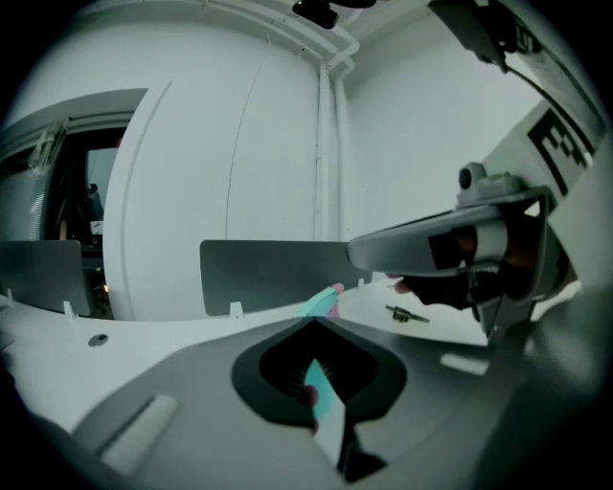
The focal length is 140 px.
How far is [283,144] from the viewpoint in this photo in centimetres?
72.8

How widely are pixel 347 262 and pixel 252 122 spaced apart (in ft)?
2.907

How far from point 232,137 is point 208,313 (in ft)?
2.500

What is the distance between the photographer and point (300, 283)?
528 mm

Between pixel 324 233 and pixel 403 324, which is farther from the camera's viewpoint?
pixel 324 233

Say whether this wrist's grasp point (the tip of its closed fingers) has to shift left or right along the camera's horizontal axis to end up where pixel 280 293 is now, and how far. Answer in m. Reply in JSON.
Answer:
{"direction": "left", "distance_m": 0.109}

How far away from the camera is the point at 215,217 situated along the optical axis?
56.1cm

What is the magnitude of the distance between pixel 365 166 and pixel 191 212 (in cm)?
115.2

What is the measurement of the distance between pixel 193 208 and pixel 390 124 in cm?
133.4

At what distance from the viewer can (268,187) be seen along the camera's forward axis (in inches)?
27.43

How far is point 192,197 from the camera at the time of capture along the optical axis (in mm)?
495

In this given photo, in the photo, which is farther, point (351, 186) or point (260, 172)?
point (351, 186)

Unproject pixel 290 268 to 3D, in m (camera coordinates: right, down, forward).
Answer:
(-0.064, 0.088, 0.500)

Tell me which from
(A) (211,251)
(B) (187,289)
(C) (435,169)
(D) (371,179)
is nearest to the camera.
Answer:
(A) (211,251)

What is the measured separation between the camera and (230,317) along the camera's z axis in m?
0.397

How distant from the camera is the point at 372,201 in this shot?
0.963 metres

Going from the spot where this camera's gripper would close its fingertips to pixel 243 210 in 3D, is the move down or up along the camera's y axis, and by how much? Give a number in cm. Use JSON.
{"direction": "up", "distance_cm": 21.1}

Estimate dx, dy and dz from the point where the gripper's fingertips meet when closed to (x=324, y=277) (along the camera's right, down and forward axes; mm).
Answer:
(55, 86, 479)

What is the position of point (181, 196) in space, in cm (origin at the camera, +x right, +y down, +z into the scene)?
(-52.6, -19.5, 46.6)

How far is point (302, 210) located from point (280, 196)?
0.499 feet

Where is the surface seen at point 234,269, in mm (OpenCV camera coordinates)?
(-221, 76, 395)

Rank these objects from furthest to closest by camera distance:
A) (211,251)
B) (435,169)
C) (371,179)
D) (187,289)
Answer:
(371,179) > (435,169) > (187,289) > (211,251)

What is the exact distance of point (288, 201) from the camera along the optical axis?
30.33 inches

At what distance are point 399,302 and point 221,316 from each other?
676 millimetres

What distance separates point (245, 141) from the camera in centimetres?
60.2

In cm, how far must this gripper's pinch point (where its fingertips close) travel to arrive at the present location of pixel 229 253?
36.4

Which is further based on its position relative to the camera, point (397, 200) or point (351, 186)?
point (351, 186)
